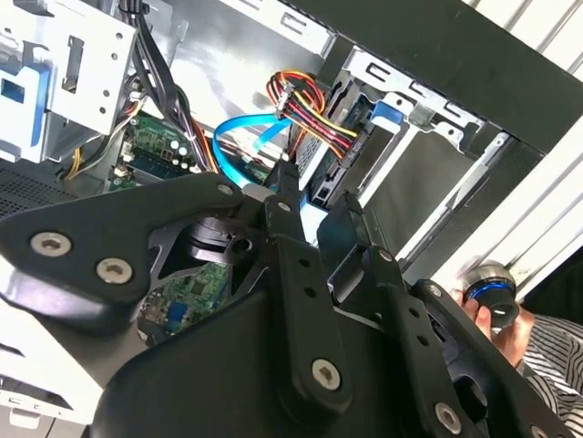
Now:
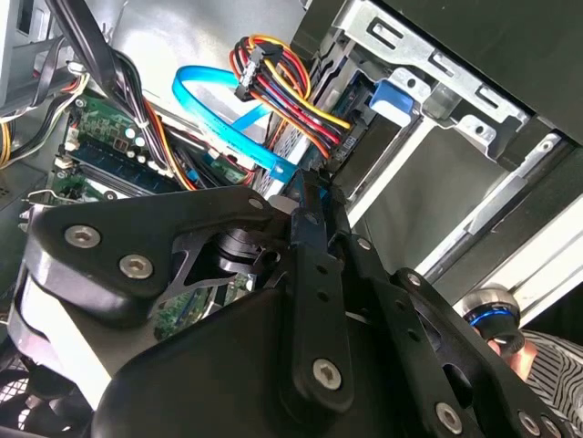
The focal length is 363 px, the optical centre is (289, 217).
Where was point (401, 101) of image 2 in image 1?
[393, 115]
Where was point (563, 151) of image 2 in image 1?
[511, 144]
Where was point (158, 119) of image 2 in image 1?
[202, 133]
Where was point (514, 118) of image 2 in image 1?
[473, 123]
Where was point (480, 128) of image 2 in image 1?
[451, 130]
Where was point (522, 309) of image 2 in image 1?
[518, 284]
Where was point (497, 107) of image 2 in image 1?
[460, 116]
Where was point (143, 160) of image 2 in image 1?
[185, 166]
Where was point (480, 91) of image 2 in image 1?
[447, 106]
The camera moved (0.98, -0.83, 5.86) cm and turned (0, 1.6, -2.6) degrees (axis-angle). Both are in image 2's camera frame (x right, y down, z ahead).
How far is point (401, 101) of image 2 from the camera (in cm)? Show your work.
In image 1: (393, 115)
Lens distortion: small
With the camera's turn undone = (393, 115) rotated by (0, -1.6, 2.6) degrees = (387, 120)
Parallax in y = 120 - 101 = 19 px
Pixels from centre = 120 - 217 = -97 px
Depth = (focal length × move down - pixels from centre × move ahead) / parallax = (363 × (-0.83) - (-97) × 5.86) / 19 = (-301.29 - (-568.42)) / 19 = 267.13 / 19 = 14.1 cm
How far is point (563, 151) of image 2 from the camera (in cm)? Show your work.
In image 1: (511, 144)
Lens distortion: small
With the camera's turn undone = (511, 144) rotated by (0, -1.6, 2.6) degrees = (500, 155)
Parallax in x = 500 - 563 = -63 px
Pixels from centre = 500 - 289 = 211 px
Depth = (focal length × move right - pixels from centre × move ahead) / parallax = (363 × 0.98 - 211 × 5.86) / (-63) = (355.74 - 1236.46) / (-63) = -880.72 / (-63) = 14.0 cm
